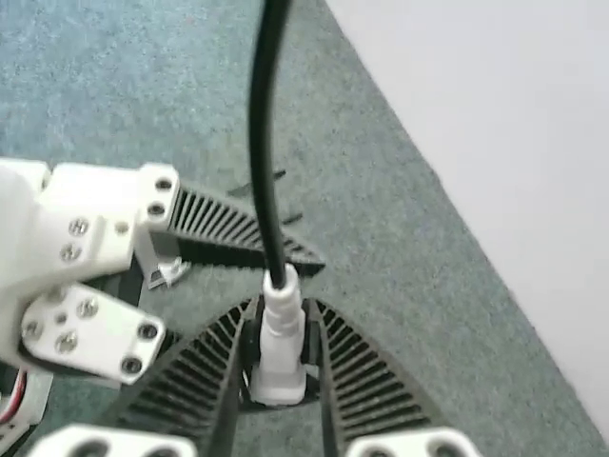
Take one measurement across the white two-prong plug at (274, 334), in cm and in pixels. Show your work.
Actual size ≈ 1.3 cm
Opposite edges: (259, 332), (304, 338)
Size in pixels = √((304 − 259)² + (338 − 332)²) = 45 px
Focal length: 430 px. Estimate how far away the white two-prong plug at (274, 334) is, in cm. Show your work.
Distance = focal length × actual size / size in pixels = 430 × 1.3 / 45 = 12.4 cm
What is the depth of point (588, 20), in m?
0.416
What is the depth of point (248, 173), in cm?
48.8
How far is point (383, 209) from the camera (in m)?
0.535
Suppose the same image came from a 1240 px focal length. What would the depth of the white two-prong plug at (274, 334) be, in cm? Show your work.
Distance = focal length × actual size / size in pixels = 1240 × 1.3 / 45 = 35.8 cm
